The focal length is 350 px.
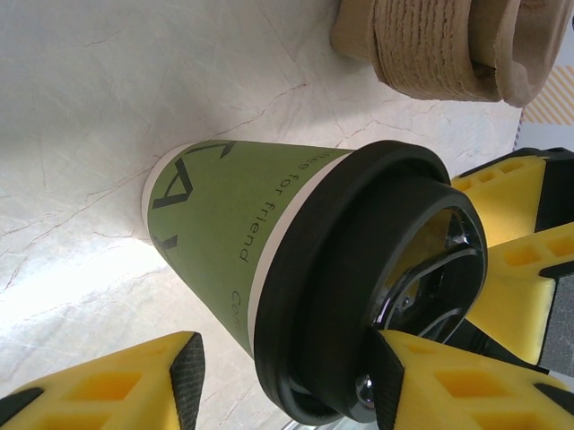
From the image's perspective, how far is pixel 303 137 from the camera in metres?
0.222

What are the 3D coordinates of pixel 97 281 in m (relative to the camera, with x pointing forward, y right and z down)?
(0.157, -0.083, 0.030)

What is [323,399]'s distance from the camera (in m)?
0.089

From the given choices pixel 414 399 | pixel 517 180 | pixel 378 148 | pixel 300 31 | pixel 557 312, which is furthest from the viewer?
pixel 300 31

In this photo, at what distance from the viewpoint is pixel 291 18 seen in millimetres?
189

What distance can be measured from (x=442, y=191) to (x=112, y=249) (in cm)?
13.8

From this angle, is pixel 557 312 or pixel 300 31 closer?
pixel 557 312

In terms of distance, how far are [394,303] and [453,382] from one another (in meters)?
0.022

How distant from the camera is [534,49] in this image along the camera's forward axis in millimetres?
193

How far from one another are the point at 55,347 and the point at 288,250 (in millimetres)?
134

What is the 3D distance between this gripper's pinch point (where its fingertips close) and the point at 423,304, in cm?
4.9

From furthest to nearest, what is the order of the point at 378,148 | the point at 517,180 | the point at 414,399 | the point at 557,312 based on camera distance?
the point at 517,180, the point at 557,312, the point at 378,148, the point at 414,399

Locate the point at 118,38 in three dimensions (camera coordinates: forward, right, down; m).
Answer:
(0.136, -0.063, -0.069)

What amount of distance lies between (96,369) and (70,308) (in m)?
0.101

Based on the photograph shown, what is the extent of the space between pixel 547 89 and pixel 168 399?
710 mm

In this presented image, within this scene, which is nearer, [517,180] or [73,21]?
[73,21]

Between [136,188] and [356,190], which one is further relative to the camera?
[136,188]

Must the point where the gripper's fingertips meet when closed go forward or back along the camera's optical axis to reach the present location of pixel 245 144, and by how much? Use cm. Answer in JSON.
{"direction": "forward", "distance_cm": 3.8}

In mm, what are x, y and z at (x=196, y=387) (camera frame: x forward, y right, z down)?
(88, -21, 43)

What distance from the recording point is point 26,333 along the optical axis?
0.468 feet

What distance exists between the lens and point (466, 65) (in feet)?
0.502

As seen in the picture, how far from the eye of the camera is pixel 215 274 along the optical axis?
99 mm

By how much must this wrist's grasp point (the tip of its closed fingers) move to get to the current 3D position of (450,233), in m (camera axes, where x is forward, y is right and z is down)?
(0.010, 0.049, -0.030)

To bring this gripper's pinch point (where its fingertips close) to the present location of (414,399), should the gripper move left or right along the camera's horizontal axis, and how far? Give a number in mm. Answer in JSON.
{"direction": "right", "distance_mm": 23}

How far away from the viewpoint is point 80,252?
0.149 metres

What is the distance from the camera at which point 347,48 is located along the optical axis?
0.204 meters
